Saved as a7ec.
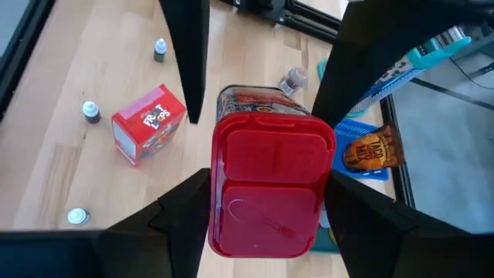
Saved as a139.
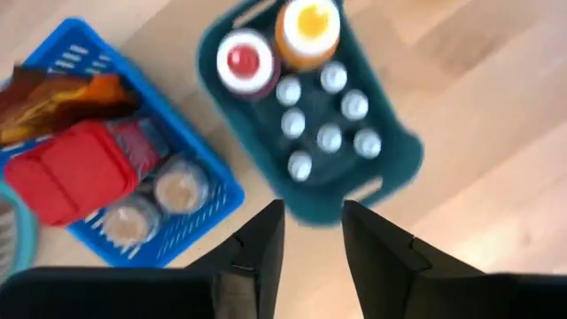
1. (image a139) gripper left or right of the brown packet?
right
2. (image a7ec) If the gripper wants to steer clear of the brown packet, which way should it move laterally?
left
